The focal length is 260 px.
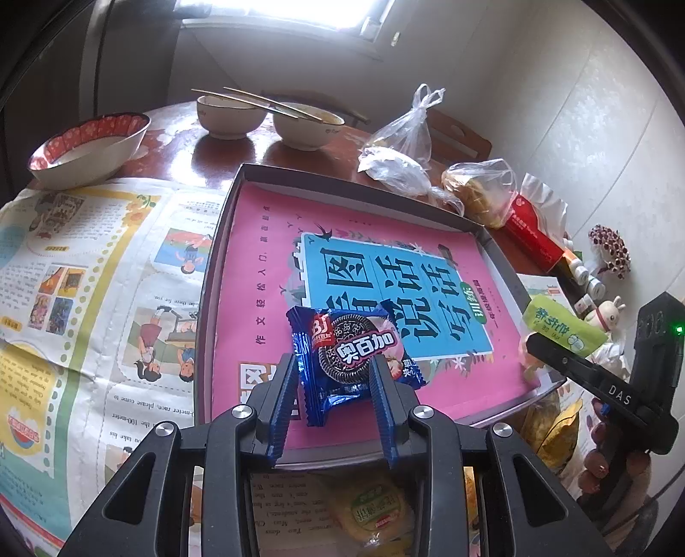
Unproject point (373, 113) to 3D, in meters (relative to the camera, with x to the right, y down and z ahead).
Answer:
(0.171, -0.858, 1.041)

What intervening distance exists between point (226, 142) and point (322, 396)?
0.364 meters

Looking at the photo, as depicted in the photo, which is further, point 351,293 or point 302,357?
point 351,293

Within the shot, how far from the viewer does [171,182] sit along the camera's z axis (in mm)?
217

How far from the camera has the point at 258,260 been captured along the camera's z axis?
0.178 m

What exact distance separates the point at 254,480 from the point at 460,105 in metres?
1.574

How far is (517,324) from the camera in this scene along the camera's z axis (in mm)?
243

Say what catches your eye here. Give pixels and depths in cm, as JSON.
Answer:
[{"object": "printed tray", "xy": [266, 266], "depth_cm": 17.8}, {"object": "bowls", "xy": [239, 122], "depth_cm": 29.1}, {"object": "bare tabletop", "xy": [213, 154], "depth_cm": 27.9}]

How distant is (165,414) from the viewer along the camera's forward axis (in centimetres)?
10.6

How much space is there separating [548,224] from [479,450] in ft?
1.877

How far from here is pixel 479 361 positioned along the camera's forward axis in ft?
0.632

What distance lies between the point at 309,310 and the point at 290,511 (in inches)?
4.33

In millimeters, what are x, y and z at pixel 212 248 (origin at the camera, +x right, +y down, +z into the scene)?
(-69, -25, 135)

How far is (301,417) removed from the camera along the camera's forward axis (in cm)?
12.4

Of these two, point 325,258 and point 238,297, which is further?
point 325,258

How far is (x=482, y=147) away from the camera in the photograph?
100.4 centimetres

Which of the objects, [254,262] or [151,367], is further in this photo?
[254,262]

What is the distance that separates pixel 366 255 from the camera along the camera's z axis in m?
0.225
